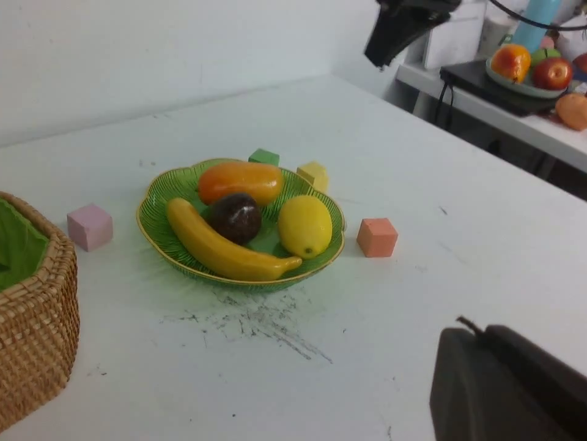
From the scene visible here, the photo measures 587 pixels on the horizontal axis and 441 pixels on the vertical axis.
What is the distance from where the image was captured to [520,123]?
1.165 m

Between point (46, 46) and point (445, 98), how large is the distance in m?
0.879

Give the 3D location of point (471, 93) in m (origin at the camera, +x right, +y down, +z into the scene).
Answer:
(0.389, -0.279, 1.249)

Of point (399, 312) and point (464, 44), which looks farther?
point (464, 44)

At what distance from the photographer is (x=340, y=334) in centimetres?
57.1

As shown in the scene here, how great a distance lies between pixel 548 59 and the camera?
1248 millimetres

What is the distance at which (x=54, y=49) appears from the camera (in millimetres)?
741

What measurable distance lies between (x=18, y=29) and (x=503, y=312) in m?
0.686

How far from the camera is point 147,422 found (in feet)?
1.488

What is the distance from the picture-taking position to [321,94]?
1090mm

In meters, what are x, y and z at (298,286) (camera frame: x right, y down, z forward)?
(0.006, 0.075, 0.621)

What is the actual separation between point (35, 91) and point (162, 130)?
0.627 feet

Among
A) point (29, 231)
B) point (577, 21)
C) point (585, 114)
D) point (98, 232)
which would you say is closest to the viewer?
point (29, 231)

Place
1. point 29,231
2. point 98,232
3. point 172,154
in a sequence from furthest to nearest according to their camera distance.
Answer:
point 172,154, point 98,232, point 29,231

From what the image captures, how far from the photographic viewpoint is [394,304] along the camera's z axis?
0.622 meters

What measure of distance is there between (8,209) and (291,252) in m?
0.299

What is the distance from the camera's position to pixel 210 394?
48.9cm

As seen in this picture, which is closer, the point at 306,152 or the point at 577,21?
the point at 306,152

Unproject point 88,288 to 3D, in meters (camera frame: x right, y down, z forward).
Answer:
(-0.212, 0.070, 0.561)

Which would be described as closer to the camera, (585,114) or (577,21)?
(585,114)

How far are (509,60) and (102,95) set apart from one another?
2.878ft

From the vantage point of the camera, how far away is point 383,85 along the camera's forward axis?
1.344 meters

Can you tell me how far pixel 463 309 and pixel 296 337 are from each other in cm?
20.2
